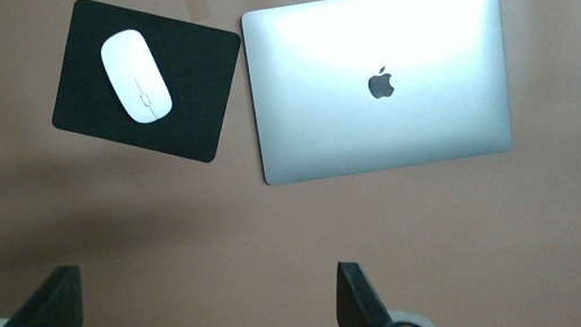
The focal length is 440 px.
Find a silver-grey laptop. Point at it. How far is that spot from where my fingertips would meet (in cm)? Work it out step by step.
Where the fingertips would meet: at (211, 274), depth ≈ 16.4 cm
Silver-grey laptop: at (378, 81), depth ≈ 51.7 cm
Forward = object depth − fingertip depth = 51.7 − 16.4 = 35.3 cm
Right of the fingertips ≈ 17.6 cm
Down from the fingertips ≈ -9.5 cm
Distance = √(forward² + right² + down²) = √(35.3² + 17.6² + (-9.5)²) = 40.6 cm
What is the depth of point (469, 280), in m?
0.545
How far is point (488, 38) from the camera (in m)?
0.509
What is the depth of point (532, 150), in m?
0.526
